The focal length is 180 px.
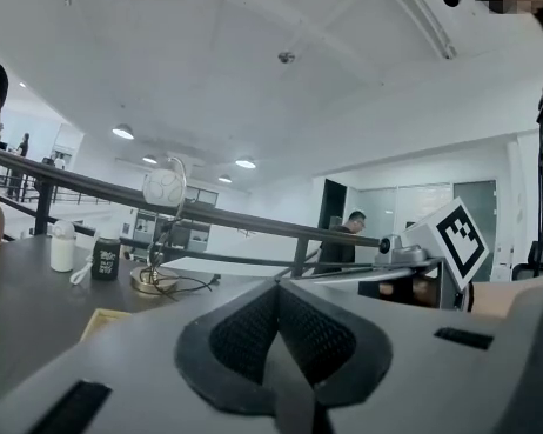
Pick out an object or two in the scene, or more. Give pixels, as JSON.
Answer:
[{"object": "holder", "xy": [95, 321]}]

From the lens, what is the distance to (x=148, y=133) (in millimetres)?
4472

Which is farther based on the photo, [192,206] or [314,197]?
[314,197]

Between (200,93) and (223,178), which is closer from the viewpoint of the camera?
(200,93)

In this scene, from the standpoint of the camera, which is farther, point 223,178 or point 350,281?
point 223,178

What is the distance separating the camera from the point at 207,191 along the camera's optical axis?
226.61 inches

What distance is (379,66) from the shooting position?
1.96 metres

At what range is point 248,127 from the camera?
4141 millimetres

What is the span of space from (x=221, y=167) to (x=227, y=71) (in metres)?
3.51

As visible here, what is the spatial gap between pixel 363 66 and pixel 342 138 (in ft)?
4.51

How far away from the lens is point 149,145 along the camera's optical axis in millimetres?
5045

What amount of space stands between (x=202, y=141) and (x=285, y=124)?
2.63m

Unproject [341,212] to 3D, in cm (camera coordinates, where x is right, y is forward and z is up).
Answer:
(193.6, 470.8, 10.4)

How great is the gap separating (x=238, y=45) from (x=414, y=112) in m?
2.95

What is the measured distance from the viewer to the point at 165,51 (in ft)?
6.75

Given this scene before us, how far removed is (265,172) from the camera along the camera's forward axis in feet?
18.65

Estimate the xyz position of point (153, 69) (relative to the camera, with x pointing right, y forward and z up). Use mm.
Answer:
(-2392, 2425, 2806)

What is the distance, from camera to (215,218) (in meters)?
0.82
